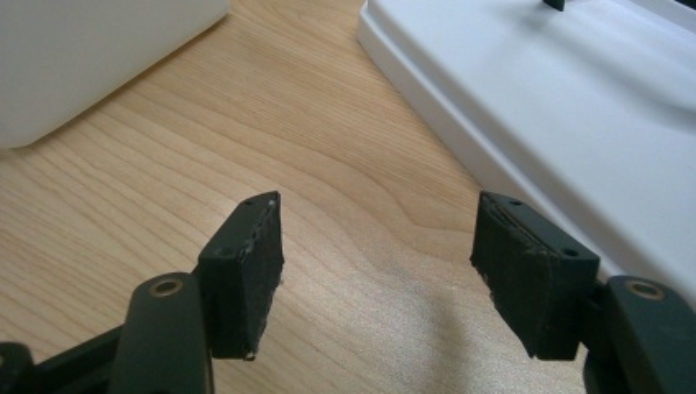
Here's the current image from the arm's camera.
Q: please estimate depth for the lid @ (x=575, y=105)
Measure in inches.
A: around 5.5 in
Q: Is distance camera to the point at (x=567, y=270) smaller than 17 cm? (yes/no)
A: yes
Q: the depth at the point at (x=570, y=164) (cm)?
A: around 12.3 cm
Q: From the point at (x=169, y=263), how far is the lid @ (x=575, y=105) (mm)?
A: around 170 mm
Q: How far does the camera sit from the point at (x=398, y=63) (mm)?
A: around 183 mm
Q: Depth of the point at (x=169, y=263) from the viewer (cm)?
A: around 13.5 cm
